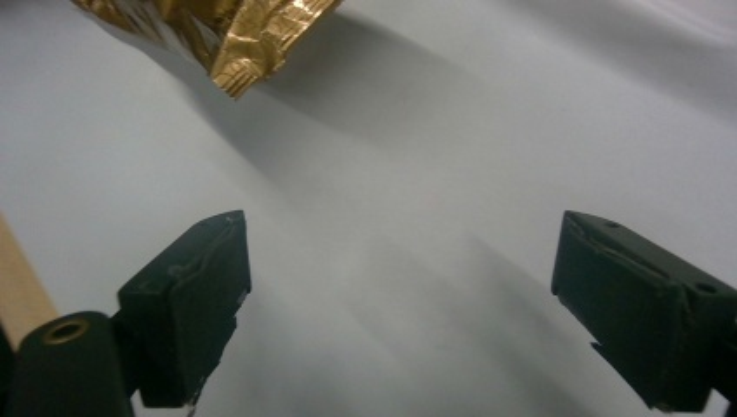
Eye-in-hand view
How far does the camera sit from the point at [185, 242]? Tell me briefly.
Roughly 7.8 centimeters.
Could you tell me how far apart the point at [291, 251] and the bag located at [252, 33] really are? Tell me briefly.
I'd say 7.6 centimeters.
